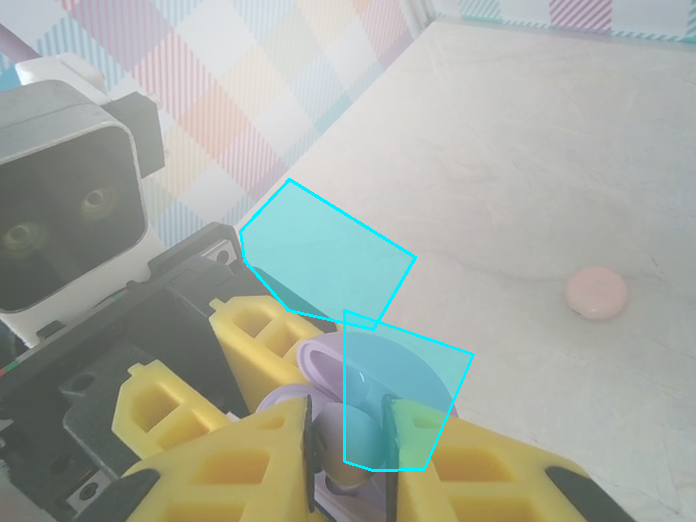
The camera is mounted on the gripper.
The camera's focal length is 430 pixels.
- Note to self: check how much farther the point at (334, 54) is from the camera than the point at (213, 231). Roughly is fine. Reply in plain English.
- The gap is 0.57 m.
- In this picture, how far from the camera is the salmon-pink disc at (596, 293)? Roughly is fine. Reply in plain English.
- Close to 0.38 m.
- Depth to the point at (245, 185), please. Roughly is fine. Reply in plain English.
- Estimated at 0.76 m.
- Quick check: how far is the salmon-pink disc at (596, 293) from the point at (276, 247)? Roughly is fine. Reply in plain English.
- It comes to 0.41 m.
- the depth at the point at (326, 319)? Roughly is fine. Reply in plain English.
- About 0.13 m from the camera.
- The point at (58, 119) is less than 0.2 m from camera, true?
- yes
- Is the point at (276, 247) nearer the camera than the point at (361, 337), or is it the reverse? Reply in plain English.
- The closer one is the point at (361, 337).
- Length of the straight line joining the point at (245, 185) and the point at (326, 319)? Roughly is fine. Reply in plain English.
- I get 0.66 m.
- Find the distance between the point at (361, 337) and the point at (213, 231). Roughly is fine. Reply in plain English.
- Approximately 0.08 m.
